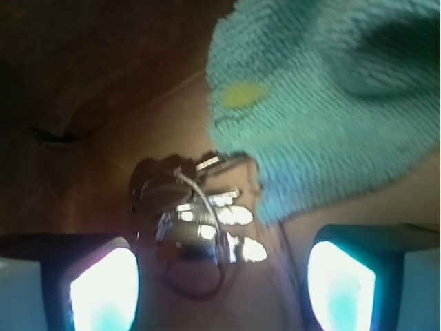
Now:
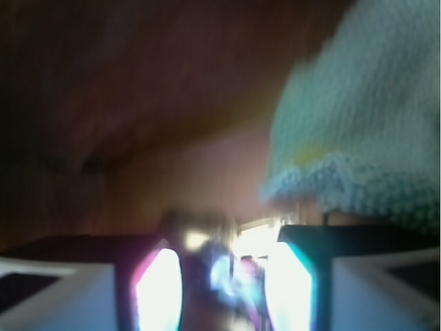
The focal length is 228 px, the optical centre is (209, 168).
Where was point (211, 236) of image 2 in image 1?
moved
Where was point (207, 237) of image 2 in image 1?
moved
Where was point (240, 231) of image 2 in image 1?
moved
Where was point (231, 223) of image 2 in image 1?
moved
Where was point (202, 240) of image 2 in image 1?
moved
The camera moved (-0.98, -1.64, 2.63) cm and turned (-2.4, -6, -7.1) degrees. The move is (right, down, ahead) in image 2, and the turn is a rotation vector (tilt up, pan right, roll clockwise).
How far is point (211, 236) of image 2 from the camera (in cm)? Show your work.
Same point in image 1: it moved, so can't triangulate
Depth by eye: about 7.3 cm
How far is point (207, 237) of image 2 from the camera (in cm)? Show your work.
Same point in image 1: it moved, so can't triangulate
Depth by eye: about 7.4 cm
